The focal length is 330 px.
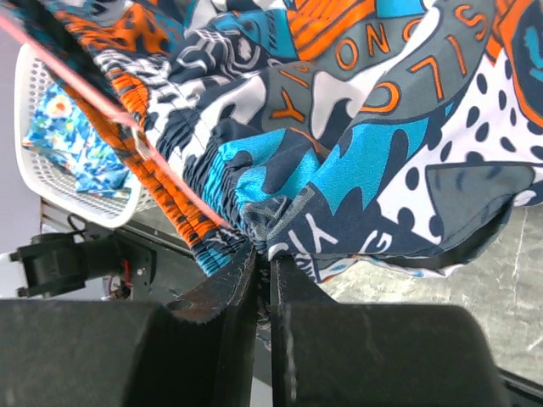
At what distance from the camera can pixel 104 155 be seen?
1.613ft

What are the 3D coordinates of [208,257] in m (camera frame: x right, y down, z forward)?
(-0.032, 0.026, 0.155)

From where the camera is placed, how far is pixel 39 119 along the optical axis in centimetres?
52.3

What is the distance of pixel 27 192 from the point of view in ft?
2.283

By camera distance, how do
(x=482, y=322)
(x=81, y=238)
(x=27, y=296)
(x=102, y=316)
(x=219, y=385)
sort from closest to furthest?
(x=102, y=316) < (x=219, y=385) < (x=482, y=322) < (x=27, y=296) < (x=81, y=238)

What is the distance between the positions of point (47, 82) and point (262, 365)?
676mm

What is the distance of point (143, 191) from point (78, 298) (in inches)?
15.68

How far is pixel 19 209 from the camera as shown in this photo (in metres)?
0.690

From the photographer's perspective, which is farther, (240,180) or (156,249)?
(156,249)

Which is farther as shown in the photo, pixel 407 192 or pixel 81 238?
pixel 81 238

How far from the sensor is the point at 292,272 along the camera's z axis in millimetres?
98

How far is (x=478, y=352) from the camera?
0.103ft

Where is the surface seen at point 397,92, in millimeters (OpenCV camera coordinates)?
(49, -44, 135)

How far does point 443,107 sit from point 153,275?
48.2 centimetres

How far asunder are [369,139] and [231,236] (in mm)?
73

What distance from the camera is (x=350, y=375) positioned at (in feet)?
0.097

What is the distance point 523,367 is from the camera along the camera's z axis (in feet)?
0.864
